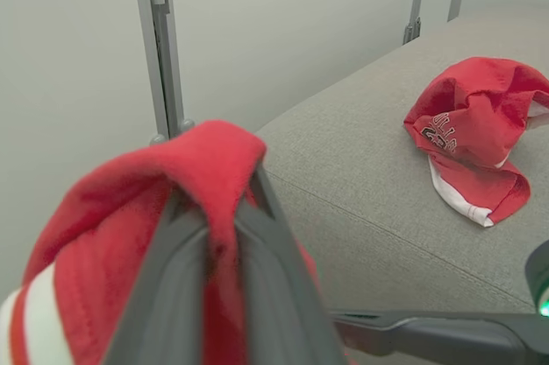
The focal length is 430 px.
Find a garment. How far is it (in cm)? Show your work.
Position in the image: (491, 97)
Edges: (441, 196), (528, 65)
Size in pixels = sqrt((528 - 441)^2 + (196 - 65)^2) = 157 px
Actual size: about 16.6 cm
Distance from the camera = focal length * actual size / size in pixels = 430 * 16.6 / 157 = 45.5 cm
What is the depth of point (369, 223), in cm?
47.0
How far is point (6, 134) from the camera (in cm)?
62.2
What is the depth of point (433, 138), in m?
0.50
